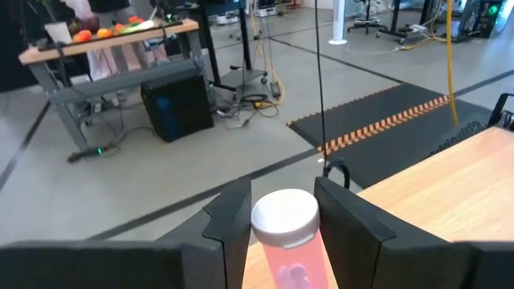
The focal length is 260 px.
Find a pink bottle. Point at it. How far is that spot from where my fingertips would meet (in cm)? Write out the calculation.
Where the fingertips would meet: at (283, 192), depth ≈ 11.0 cm
Pink bottle: at (286, 211), depth ≈ 9.6 cm
Forward = object depth - fingertip depth = 9.6 - 11.0 = -1.4 cm
Right of the fingertips ≈ 0.0 cm
Down from the fingertips ≈ 0.5 cm
Total distance = sqrt(forward^2 + right^2 + down^2) = sqrt((-1.4)^2 + 0.0^2 + 0.5^2) = 1.5 cm
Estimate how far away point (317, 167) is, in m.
1.705
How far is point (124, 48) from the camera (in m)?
2.082
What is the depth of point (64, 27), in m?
1.810
